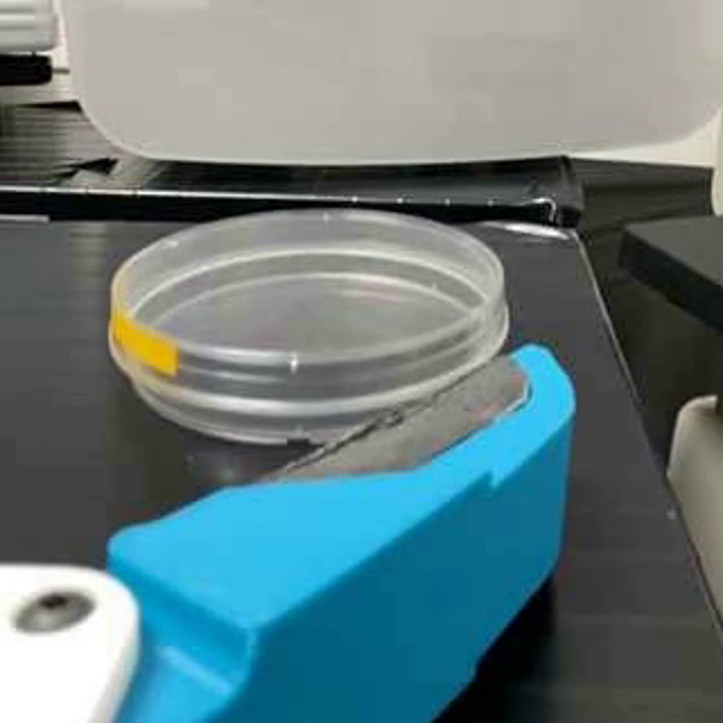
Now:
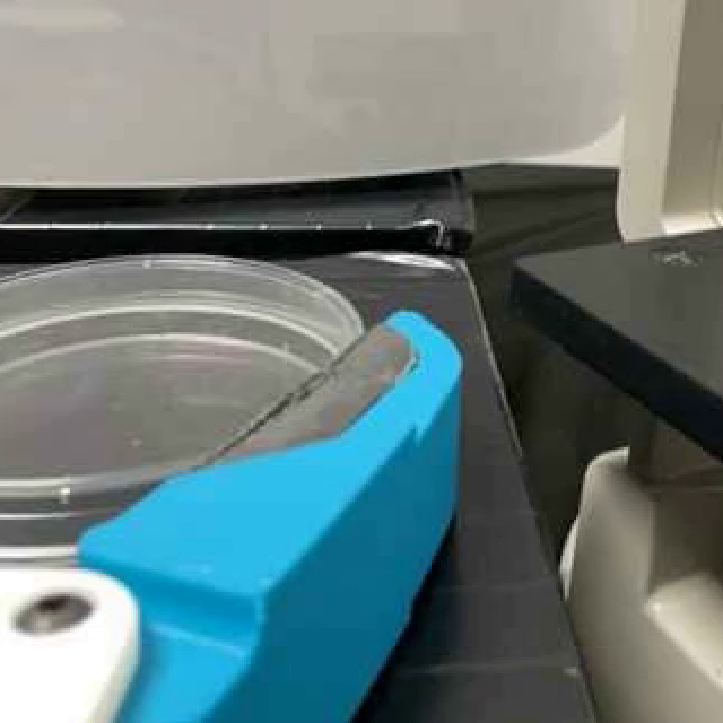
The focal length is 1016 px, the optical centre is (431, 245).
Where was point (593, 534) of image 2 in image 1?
[683, 465]
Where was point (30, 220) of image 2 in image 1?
[206, 189]
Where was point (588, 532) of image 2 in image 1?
[678, 466]
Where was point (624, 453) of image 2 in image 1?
[713, 399]
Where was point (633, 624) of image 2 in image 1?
[717, 544]
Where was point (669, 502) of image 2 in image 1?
out of view
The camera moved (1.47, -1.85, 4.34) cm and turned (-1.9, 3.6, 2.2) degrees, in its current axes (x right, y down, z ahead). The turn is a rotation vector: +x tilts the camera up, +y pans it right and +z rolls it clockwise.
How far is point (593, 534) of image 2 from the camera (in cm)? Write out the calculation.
Same point in image 1: (683, 465)
Lens distortion: small
Corrected for the turn = (683, 465) rotated by (1.9, -3.6, -2.2) degrees = (622, 419)
Shift in y = 419 - 534 = -115 px
Pixels from centre = 419 - 245 = 174 px
Depth = (focal length * move down - pixels from centre * move ahead) / shift = (1016 * (-1.85) - 174 * 4.34) / (-115) = (-1879.6 - 755.16) / (-115) = -2634.76 / (-115) = 22.9 cm
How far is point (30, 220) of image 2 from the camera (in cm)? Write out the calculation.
Same point in image 1: (206, 189)
Lens distortion: small
Corrected for the turn = (206, 189) rotated by (1.9, -3.6, -2.2) degrees = (135, 164)
Shift in x = 135 - 30 = 105 px
Pixels from centre = 135 - 431 = -296 px
Depth = (focal length * move right - pixels from centre * move ahead) / shift = (1016 * 1.47 - (-296) * 4.34) / 105 = (1493.52 - (-1284.64)) / 105 = 2778.16 / 105 = 26.5 cm
